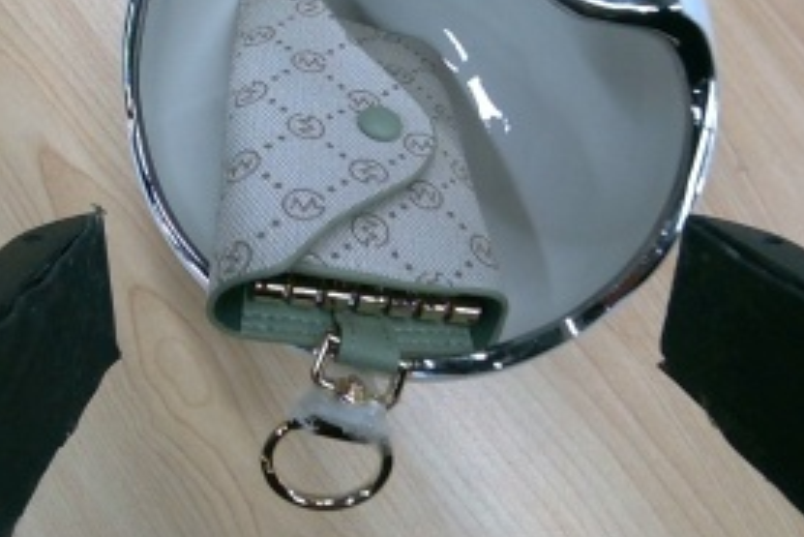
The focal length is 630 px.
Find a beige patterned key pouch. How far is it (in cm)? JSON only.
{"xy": [352, 251], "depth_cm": 12.6}
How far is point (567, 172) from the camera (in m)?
0.158
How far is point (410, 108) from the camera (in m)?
0.151
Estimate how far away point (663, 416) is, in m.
0.221
